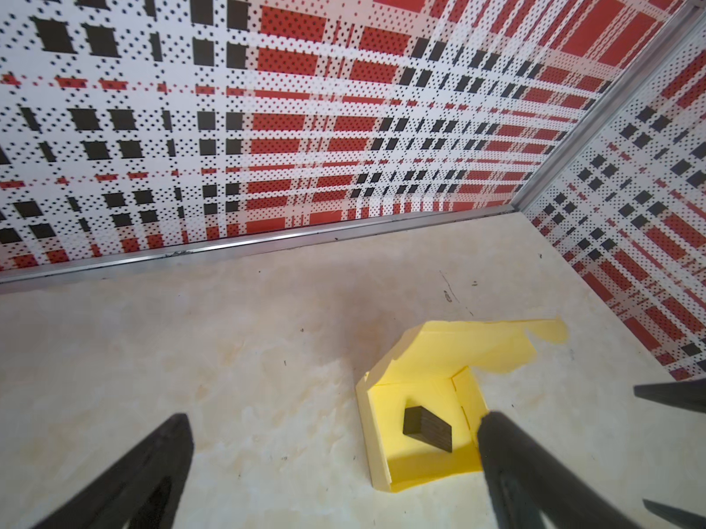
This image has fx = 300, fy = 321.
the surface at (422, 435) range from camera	355 millimetres
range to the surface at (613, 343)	590 millimetres
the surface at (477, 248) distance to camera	632 millimetres
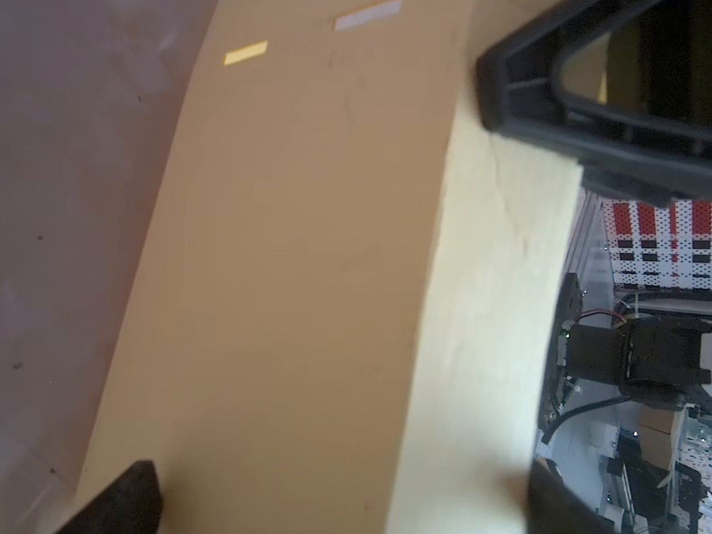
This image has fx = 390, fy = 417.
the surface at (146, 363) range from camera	113 millimetres
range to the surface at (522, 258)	84 millimetres
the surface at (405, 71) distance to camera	83 millimetres
